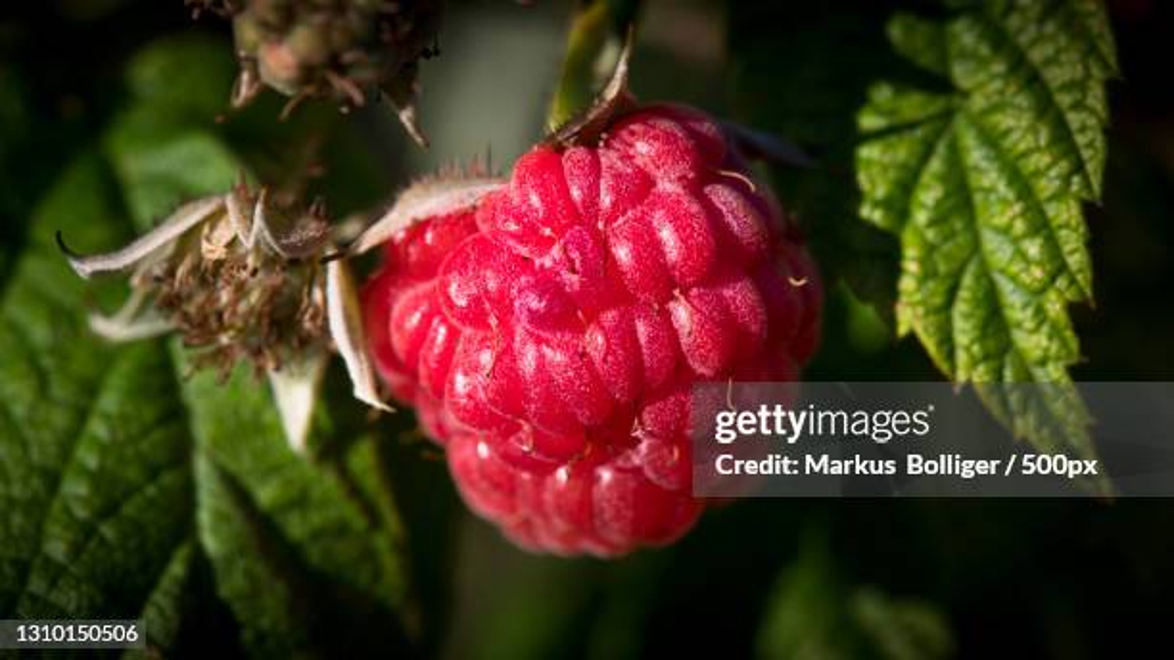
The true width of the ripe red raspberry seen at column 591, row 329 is 0.017 m.
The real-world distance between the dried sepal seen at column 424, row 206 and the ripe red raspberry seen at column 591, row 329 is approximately 0.009 m.
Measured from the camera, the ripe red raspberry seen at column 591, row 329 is 0.072 m away.
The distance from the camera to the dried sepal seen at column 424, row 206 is 0.075 m.
